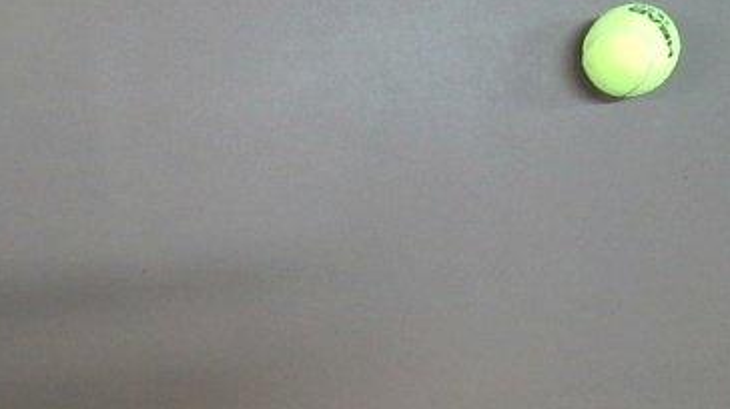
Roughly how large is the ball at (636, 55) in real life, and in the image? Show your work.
Real size ≈ 6.5 cm
Opposite edges: (599, 18), (661, 80)
Size in pixels = √((661 − 599)² + (80 − 18)²) = 88 px
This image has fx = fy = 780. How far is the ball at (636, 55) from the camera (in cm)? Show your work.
Depth = focal length × real size ÷ size in pixels = 780 × 6.5 ÷ 88 = 57.6 cm
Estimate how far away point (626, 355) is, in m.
0.66
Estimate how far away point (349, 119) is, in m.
0.63
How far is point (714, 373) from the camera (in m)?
0.66
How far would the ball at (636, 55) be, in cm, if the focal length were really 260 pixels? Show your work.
Depth = focal length × real size ÷ size in pixels = 260 × 6.5 ÷ 88 = 19.2 cm
